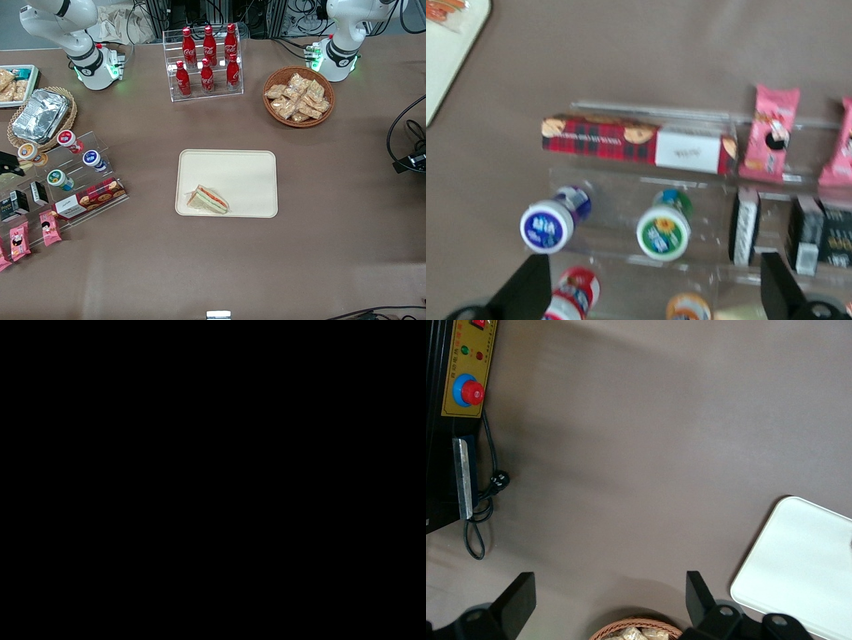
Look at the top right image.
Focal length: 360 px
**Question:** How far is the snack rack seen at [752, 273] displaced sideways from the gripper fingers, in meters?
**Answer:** 0.096 m right.

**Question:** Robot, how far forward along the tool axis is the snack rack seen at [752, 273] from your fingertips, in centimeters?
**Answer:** 26.9 cm.

